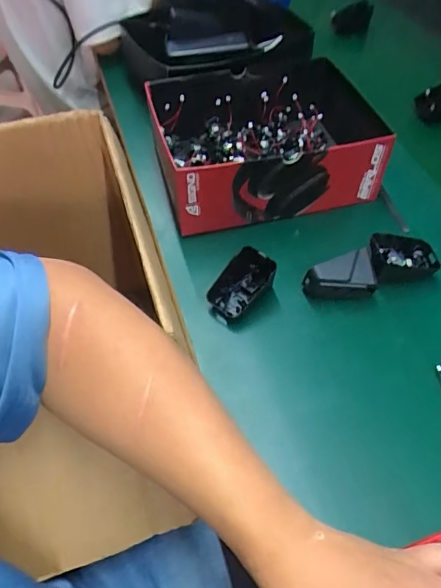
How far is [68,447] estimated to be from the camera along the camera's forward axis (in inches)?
15.72

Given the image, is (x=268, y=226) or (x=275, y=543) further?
(x=268, y=226)

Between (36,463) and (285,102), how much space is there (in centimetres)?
50.4

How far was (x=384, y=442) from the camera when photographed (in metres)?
0.37

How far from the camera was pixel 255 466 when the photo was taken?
31.4 cm

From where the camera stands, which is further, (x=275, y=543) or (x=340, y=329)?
(x=340, y=329)

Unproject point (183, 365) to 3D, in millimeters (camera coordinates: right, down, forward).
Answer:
(-26, 50, 326)

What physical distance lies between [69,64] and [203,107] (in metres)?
0.29

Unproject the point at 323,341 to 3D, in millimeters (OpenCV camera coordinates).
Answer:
(96, 44, 435)

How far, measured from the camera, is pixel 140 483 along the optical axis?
16.48 inches

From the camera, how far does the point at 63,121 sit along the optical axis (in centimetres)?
55.5

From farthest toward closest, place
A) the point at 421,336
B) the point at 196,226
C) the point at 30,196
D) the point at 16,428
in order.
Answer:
1. the point at 30,196
2. the point at 196,226
3. the point at 421,336
4. the point at 16,428

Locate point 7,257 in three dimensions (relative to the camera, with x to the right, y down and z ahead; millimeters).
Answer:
(-143, -24, 313)

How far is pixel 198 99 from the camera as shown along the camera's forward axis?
0.57m

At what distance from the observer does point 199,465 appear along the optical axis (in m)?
0.30

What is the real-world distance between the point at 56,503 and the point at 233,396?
17.6 centimetres

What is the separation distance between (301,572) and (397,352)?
8.59 inches

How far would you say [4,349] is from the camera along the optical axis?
0.915 feet

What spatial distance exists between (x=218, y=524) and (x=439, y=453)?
19.0cm

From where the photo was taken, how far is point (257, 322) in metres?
0.46

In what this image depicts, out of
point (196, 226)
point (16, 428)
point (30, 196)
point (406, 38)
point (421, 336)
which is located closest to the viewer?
point (16, 428)

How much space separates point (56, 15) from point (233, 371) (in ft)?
1.89

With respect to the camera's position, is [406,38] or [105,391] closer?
[105,391]
